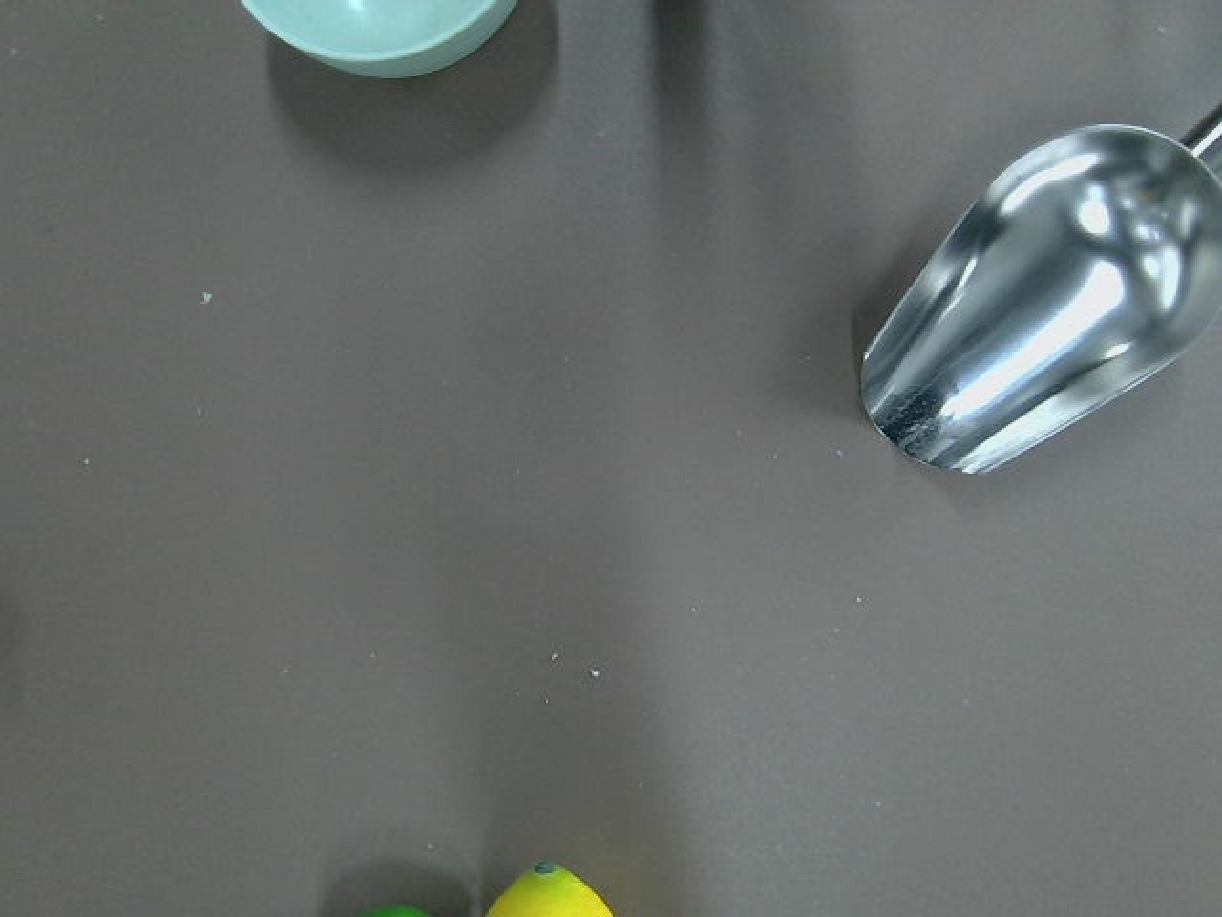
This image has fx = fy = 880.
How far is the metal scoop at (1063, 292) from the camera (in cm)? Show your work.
Real span ≈ 9.8 cm
Opposite edges: (996, 180), (1122, 390)
Apparent span = √((1122 − 996)² + (390 − 180)²) = 245 px
Distance = focal length × real span ÷ apparent span = 880 × 9.8 ÷ 245 = 35.2 cm
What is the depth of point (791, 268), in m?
0.389
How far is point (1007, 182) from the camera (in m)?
0.352
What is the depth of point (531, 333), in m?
0.398
